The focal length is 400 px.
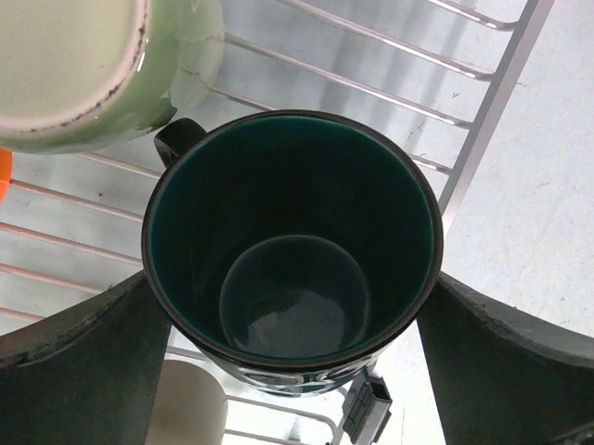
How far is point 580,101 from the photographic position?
0.244m

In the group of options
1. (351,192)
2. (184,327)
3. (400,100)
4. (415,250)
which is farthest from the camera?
(400,100)

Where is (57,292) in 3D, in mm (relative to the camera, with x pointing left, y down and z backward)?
(152, 44, -253)

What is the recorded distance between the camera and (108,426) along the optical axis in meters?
0.093

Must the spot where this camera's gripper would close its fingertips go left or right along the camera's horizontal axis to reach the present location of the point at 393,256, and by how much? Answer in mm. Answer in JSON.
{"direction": "right", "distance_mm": 35}

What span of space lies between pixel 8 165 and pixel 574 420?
22.3 cm

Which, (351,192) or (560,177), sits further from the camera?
(560,177)

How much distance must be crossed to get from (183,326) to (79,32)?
0.076 m

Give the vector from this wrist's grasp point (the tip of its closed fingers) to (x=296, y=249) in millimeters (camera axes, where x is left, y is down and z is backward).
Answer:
(0, -6, -26)

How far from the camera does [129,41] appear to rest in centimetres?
9.6

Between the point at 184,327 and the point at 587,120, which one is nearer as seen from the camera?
the point at 184,327

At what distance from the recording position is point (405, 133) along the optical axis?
0.790 ft

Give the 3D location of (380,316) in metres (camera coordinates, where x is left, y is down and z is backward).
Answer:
(-0.032, 0.036, -0.152)

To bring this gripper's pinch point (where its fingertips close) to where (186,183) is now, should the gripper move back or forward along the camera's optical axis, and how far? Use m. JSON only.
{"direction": "back", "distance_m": 0.018}

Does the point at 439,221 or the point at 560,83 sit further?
the point at 560,83

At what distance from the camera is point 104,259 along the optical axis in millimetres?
249

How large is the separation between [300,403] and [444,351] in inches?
7.85

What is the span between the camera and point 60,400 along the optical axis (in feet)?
0.243

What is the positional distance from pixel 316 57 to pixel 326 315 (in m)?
0.145

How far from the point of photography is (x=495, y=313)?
0.093 meters

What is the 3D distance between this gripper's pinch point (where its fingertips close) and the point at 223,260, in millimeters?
34

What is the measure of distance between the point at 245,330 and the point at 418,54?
0.180 metres

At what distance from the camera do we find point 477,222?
10.32 inches

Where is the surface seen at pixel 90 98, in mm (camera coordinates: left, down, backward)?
(51, -31, -99)

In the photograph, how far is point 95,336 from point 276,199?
0.292 feet

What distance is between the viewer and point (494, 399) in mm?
84

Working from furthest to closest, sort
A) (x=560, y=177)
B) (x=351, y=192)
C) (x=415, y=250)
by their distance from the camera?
(x=560, y=177) > (x=351, y=192) > (x=415, y=250)
